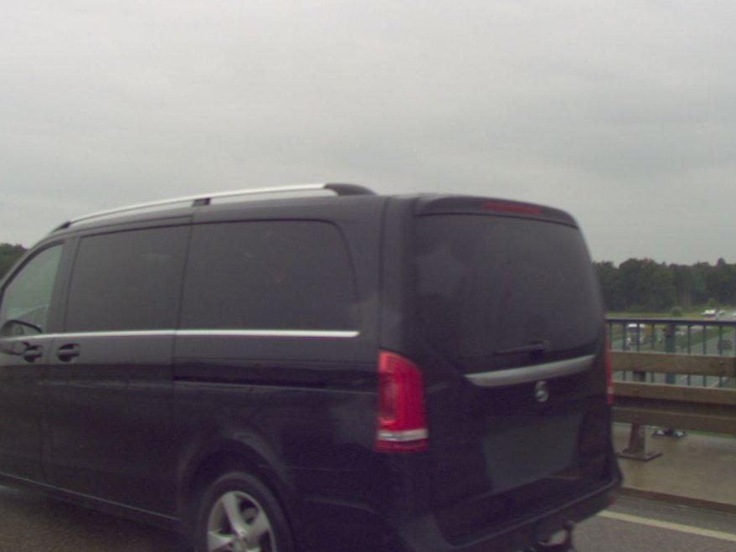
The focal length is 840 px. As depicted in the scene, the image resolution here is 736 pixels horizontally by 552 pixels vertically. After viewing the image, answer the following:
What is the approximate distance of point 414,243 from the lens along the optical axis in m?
2.96

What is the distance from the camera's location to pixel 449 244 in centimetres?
304

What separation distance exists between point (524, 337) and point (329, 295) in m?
0.87

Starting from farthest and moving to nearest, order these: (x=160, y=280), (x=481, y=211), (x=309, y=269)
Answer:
(x=160, y=280)
(x=309, y=269)
(x=481, y=211)

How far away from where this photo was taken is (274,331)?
139 inches

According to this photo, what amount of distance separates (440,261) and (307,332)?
0.65 meters

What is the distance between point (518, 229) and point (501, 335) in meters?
0.34

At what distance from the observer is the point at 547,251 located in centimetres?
270

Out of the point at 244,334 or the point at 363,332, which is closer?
the point at 363,332

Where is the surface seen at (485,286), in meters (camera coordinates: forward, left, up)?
(2.78, -0.39, -0.03)

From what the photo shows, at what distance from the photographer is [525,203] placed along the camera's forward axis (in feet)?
9.37

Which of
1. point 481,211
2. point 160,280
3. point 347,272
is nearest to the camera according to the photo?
point 481,211

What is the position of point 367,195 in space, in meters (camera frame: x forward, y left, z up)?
(3.20, 0.00, 0.30)

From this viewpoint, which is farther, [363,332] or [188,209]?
[188,209]

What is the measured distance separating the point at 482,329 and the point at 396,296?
1.22 feet

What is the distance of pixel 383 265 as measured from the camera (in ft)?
10.0

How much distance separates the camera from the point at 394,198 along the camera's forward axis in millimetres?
3156

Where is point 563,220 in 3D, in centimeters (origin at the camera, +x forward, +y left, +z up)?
(267, -63, 17)

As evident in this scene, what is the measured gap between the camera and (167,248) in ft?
12.9

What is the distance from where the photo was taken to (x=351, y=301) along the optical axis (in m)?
3.11

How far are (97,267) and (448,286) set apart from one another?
2433 mm

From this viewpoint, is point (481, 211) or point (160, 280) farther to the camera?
point (160, 280)

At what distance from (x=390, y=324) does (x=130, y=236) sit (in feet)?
6.21
